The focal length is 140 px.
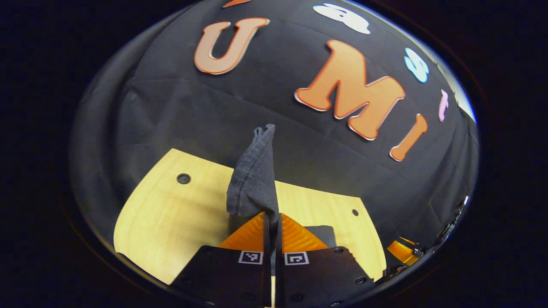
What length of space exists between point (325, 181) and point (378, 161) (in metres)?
0.309

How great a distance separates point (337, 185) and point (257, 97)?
24.44 inches

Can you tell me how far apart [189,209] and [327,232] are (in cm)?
52.3

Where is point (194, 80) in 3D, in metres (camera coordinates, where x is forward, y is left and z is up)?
(0.359, 0.286, 0.314)

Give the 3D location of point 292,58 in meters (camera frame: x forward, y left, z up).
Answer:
(0.311, -0.056, 0.336)

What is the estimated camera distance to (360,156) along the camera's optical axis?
527 millimetres

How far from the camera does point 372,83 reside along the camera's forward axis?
324 mm

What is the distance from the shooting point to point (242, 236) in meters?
0.090

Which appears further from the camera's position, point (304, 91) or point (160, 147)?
point (160, 147)

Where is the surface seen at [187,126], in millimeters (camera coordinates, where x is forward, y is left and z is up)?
(477, 358, 142)

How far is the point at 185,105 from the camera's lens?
0.420 m

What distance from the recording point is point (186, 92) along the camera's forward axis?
15.27 inches

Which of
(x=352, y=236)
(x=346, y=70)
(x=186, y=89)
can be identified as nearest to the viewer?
(x=346, y=70)

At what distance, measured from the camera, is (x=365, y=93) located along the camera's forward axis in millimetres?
353

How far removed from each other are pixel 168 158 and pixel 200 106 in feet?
0.965

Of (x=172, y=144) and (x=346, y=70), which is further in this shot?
(x=172, y=144)

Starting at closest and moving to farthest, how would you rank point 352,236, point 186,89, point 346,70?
point 346,70
point 186,89
point 352,236

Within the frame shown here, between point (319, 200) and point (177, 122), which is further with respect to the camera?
point (319, 200)

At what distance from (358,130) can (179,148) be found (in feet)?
2.535

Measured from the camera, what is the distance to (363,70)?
0.982 ft

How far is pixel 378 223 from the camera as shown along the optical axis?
83.1cm

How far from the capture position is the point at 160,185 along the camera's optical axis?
0.356 m

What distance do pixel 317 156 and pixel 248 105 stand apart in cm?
35.5
